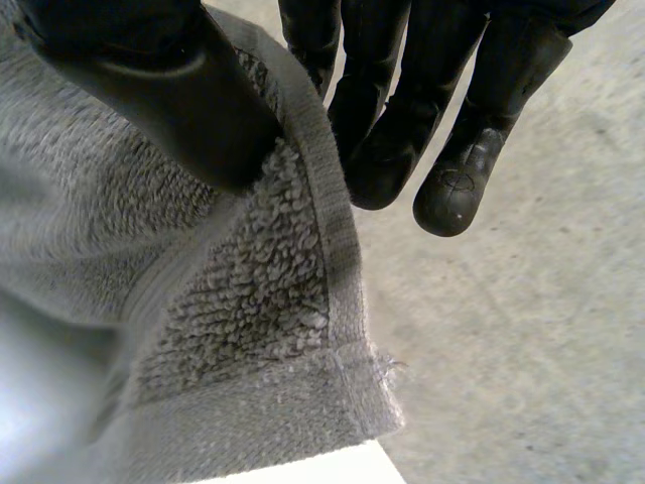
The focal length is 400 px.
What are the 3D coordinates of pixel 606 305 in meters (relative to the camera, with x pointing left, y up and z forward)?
(-0.409, -0.095, 0.560)

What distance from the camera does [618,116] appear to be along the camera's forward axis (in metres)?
0.544

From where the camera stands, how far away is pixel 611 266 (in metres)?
0.556

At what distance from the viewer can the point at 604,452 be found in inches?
22.41

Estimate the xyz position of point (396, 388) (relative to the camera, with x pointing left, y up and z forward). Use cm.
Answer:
(-13.2, -25.5, 67.4)

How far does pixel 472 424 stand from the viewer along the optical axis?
63.4 centimetres

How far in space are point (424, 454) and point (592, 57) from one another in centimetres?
65.8

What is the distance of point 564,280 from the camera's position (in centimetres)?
57.8

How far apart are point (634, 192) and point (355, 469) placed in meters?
0.557

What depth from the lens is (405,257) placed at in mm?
660

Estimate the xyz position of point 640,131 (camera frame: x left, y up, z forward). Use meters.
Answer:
(-0.438, 0.146, 0.536)

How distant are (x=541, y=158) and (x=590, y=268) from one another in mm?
173

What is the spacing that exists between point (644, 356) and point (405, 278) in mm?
343

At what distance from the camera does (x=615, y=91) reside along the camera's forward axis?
0.543 metres

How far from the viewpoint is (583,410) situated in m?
0.577

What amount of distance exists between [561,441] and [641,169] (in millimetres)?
408

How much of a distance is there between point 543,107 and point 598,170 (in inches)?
4.67

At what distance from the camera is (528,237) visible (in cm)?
59.3
